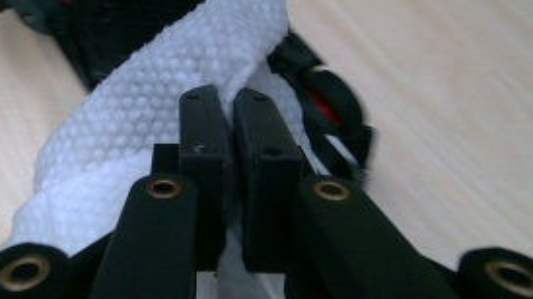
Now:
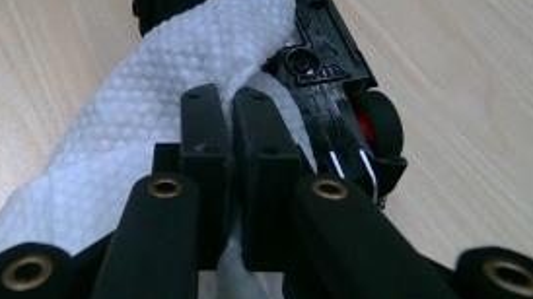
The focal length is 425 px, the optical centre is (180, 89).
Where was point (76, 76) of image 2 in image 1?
[38, 103]
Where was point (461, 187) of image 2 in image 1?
[424, 177]
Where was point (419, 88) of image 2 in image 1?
[382, 75]
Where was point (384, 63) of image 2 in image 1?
[346, 52]
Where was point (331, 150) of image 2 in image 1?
hidden
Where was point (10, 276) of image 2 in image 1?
on the gripper
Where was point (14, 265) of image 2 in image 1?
on the gripper
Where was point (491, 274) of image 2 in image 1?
on the gripper
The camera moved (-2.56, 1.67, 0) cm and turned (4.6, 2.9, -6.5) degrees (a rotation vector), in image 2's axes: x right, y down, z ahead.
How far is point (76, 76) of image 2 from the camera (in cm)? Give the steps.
Same point in image 1: (38, 103)
Lens distortion: small
With the camera's turn undone = (38, 103) rotated by (-4.6, -2.9, 6.5) degrees = (10, 120)
Parallax in x = 10 − 76 = -66 px
Pixels from centre = 10 − 180 = -170 px
Depth = (focal length × move right − pixels from centre × move ahead) ÷ parallax = (425 × (-2.56) − (-170) × 0) ÷ (-66) = (-1088 − 0) ÷ (-66) = -1088 ÷ (-66) = 16.5 cm
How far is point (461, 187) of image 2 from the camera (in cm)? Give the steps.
Same point in image 1: (424, 177)
Lens distortion: small
With the camera's turn undone = (424, 177) rotated by (-4.6, -2.9, 6.5) degrees = (388, 236)
Parallax in x = 388 − 461 = -73 px
Pixels from centre = 388 − 180 = 208 px
Depth = (focal length × move right − pixels from centre × move ahead) ÷ parallax = (425 × (-2.56) − 208 × 0) ÷ (-73) = (-1088 − 0) ÷ (-73) = -1088 ÷ (-73) = 14.9 cm
